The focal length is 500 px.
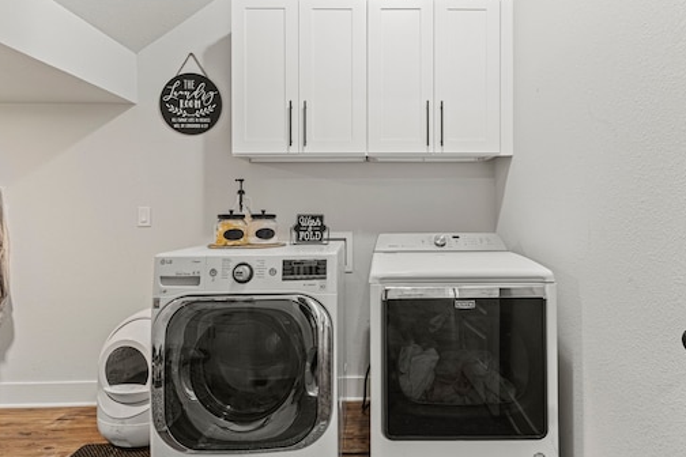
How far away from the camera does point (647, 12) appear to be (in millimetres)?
1244

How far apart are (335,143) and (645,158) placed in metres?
1.44

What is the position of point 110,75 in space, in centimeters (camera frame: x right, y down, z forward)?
(-117, -77, 261)

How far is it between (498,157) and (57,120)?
2.41 m

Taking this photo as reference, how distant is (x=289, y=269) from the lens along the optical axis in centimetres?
184

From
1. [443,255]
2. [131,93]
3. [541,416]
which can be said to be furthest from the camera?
[131,93]

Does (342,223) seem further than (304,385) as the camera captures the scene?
Yes

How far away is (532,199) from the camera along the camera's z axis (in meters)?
2.14

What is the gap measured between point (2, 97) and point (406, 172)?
85.0 inches

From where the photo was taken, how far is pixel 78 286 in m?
2.91

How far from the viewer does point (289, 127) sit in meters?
2.43

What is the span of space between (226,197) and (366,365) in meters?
1.23

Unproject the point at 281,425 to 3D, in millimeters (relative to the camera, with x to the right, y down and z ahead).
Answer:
(-224, 718, 1860)

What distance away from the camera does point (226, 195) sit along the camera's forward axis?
9.40 feet

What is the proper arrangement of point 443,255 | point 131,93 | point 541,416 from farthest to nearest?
point 131,93 → point 443,255 → point 541,416

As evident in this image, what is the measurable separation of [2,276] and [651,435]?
3.06 metres

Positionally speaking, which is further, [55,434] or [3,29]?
[55,434]

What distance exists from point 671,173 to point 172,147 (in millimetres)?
2459

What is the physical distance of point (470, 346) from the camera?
68.7 inches

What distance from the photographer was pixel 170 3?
2629 mm

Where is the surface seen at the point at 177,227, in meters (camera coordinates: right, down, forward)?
(-0.92, 0.00, 2.88)

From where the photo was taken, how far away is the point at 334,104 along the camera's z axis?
242 centimetres

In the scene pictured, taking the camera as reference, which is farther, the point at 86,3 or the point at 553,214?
the point at 86,3
